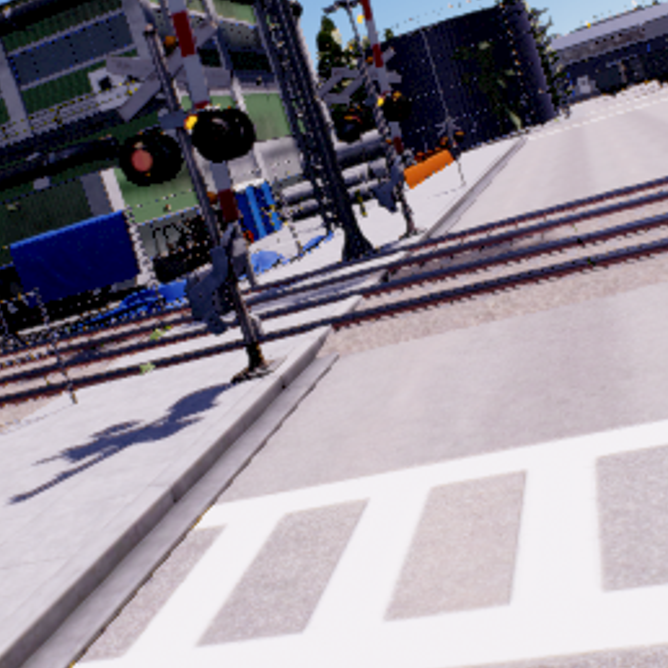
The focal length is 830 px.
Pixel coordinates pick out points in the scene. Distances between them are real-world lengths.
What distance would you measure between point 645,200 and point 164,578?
41.6ft

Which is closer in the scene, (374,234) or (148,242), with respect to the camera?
(374,234)

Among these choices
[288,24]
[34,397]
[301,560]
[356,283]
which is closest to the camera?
[301,560]

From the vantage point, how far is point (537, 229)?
55.8 ft

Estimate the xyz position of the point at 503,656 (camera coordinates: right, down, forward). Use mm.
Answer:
(951, 1756, 4870)

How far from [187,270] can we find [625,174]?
17622 millimetres

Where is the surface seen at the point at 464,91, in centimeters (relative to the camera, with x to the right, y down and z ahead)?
(1246, -2330, 7622)

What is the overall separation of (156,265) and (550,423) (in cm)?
2779

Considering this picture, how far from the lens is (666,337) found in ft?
29.4

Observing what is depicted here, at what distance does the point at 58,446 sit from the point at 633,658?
29.8ft

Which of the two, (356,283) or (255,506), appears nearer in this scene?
(255,506)

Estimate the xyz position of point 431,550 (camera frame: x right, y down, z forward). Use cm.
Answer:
(71, 153, 627)

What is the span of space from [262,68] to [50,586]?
49.0m

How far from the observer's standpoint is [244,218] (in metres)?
41.1

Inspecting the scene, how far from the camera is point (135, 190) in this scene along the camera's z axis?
3513 centimetres

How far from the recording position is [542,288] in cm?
1238

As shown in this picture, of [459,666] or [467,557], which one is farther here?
[467,557]

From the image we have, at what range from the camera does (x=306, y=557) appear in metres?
6.80

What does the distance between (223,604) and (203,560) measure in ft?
3.02

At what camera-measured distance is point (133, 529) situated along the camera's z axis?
7982 millimetres

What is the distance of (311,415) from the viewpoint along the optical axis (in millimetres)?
10402

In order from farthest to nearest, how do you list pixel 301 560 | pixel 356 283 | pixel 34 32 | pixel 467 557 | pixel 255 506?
pixel 34 32 > pixel 356 283 > pixel 255 506 > pixel 301 560 > pixel 467 557

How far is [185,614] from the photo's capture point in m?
6.58
